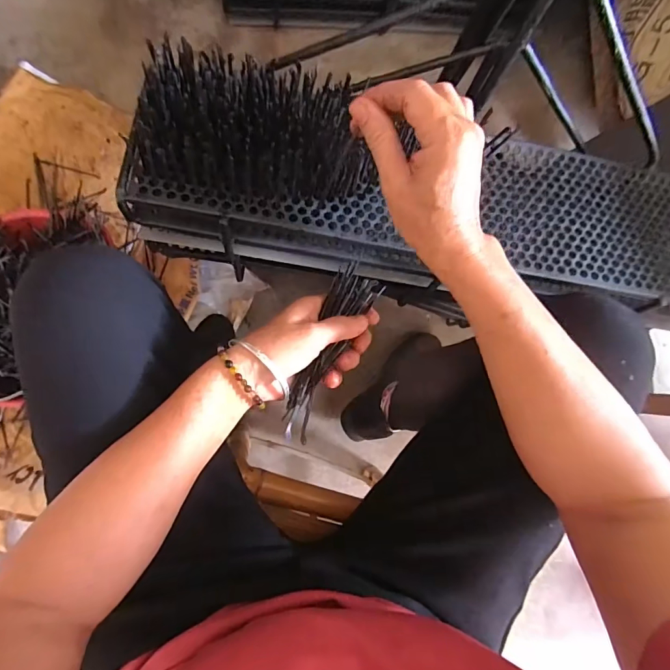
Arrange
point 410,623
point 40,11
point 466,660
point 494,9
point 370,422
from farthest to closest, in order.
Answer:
point 40,11 > point 370,422 > point 494,9 > point 410,623 > point 466,660

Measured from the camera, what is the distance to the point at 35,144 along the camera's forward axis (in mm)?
733

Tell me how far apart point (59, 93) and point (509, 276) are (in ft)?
2.857

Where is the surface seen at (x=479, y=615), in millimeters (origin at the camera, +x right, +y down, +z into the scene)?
(129, 254, 367)

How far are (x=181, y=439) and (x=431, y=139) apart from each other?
0.851 ft

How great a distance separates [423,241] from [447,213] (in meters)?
0.025

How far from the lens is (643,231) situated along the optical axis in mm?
451

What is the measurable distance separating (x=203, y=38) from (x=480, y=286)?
839 millimetres

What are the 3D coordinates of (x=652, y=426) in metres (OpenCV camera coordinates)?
(0.702, 0.208, 0.947)

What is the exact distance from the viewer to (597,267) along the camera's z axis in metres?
0.426

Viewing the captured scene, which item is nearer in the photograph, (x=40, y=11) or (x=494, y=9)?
(x=494, y=9)

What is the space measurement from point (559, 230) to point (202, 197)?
0.343m

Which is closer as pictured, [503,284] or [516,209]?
[503,284]

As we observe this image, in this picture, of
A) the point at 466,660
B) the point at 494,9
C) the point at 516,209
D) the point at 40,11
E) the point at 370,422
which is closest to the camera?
the point at 466,660

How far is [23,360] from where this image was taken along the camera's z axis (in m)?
0.304

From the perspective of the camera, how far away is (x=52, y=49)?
78.3 cm

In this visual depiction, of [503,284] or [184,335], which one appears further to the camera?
[184,335]

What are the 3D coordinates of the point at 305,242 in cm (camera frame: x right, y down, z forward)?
(-3.0, -8.7, 40.5)

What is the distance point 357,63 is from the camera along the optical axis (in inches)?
35.37

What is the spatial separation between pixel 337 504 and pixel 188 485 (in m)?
0.243

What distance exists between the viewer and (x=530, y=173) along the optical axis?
17.27 inches

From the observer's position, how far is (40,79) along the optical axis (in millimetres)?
746

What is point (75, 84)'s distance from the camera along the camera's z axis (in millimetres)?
781
